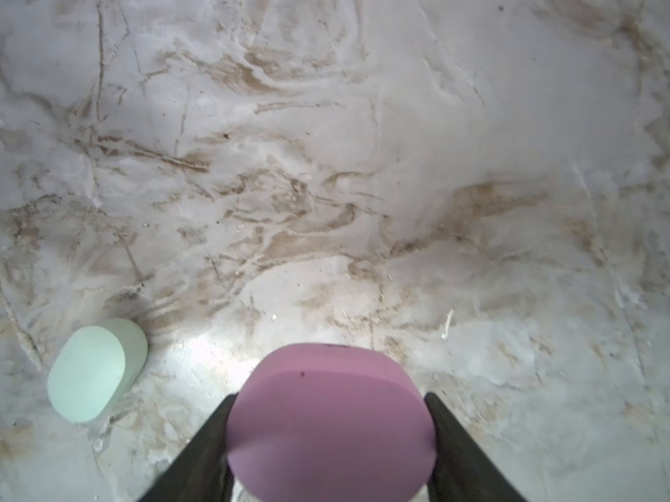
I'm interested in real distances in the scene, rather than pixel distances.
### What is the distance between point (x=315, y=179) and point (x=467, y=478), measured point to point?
15.2cm

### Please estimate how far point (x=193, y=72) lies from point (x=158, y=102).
3.0cm

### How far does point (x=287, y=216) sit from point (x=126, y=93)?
13.2cm

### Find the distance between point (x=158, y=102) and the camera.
18.2cm

